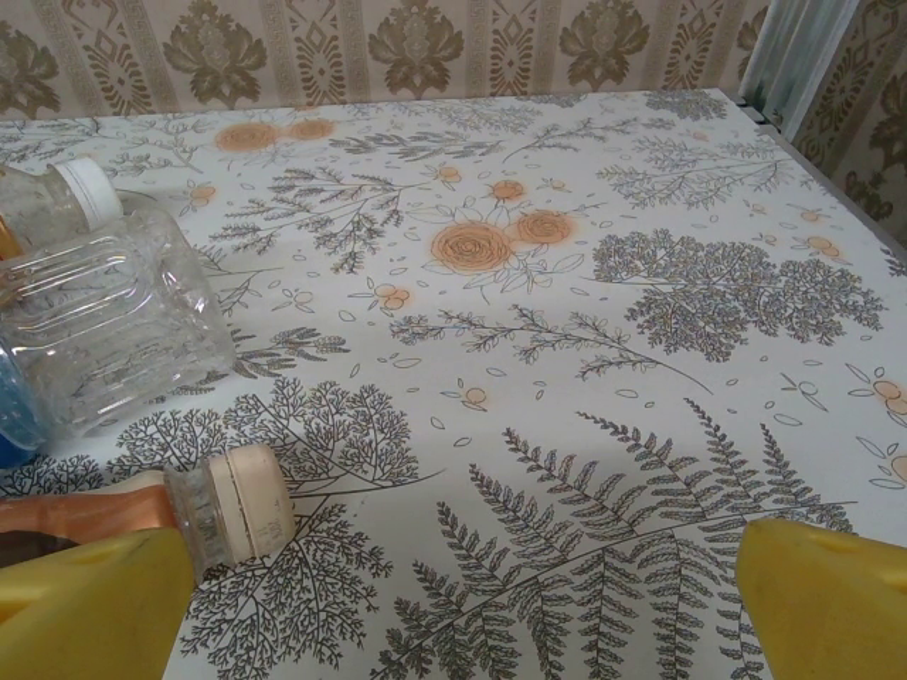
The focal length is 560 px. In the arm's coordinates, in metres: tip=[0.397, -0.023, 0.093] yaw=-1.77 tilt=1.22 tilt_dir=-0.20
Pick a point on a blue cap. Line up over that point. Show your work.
Blue cap: at (23, 432)
Going straight down, the gripper lands at: (462, 675)
Gap right in the picture ≈ -0.136 m
Gap up in the picture ≈ 0.060 m
Picture right, in the arm's axes = (cos(yaw), sin(yaw)) = (cos(-1.77), sin(-1.77)) = (-0.198, -0.980)
Picture up, in the arm's axes = (-sin(yaw), cos(yaw)) = (0.980, -0.198)
Move = gap right × picture right + gap up × picture up = -0.136 × (-0.198, -0.980) + 0.060 × (0.980, -0.198) = (0.086, 0.121) m
Target = tip + move = (0.397, -0.023) + (0.086, 0.121) = (0.483, 0.098) m
Length of the move = √(0.086² + 0.121²) = 0.148 m
Lined up already (within 0.02 m)? 0.148 ≥ 0.02, so no
